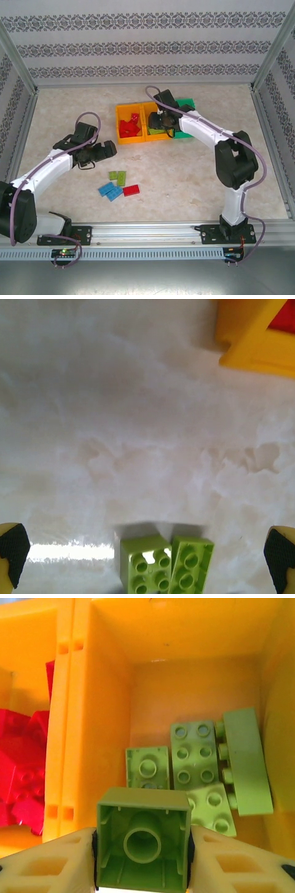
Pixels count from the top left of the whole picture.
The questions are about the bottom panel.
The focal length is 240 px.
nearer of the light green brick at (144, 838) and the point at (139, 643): light green brick at (144, 838)
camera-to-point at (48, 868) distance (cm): 6.8
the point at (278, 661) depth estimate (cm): 13.3
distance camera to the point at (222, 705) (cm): 18.3
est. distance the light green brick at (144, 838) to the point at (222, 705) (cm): 12.6
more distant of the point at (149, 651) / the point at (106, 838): point at (149, 651)
